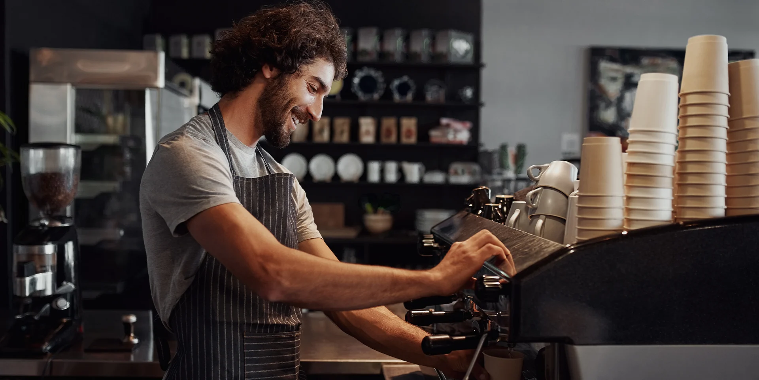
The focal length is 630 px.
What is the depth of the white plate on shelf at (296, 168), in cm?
509.0
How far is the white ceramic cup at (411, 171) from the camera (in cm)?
498.8
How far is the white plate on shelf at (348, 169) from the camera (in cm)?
514.1
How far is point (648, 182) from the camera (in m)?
0.918
